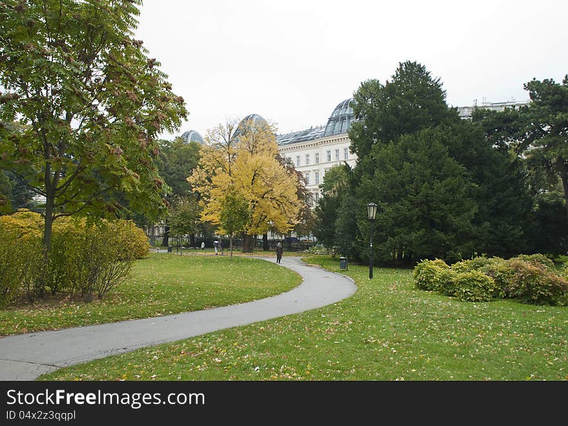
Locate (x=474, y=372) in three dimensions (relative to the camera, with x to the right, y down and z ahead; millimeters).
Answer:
(2737, 2291, 5807)

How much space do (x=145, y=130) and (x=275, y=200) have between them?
2570 centimetres

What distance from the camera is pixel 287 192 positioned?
37.3 m

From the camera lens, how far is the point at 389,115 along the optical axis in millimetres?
31162

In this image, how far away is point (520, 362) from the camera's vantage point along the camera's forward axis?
6.37 metres

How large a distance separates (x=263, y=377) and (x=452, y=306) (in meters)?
7.79

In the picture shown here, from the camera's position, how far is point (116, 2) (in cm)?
1208

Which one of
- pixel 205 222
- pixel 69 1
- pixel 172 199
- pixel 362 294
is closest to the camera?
pixel 69 1

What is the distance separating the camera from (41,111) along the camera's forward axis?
35.7 feet

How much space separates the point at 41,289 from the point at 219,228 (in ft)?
64.3

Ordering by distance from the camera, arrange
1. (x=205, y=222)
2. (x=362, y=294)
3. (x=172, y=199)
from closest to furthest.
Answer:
(x=362, y=294) → (x=205, y=222) → (x=172, y=199)

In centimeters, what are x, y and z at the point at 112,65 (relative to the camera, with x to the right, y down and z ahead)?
(-502, -432, 1186)

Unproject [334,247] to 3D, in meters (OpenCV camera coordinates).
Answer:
(4.23, 2.93, 33.94)

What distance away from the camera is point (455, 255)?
24.9 metres

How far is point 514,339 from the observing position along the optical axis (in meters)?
7.84

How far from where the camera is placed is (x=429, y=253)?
2526 cm

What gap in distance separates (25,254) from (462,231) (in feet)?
75.0

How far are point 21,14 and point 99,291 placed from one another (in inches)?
306

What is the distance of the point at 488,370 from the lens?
593cm

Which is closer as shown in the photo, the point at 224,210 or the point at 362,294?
the point at 362,294

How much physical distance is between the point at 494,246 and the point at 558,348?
22.6 m

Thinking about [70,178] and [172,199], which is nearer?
[70,178]

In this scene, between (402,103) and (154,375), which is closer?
(154,375)
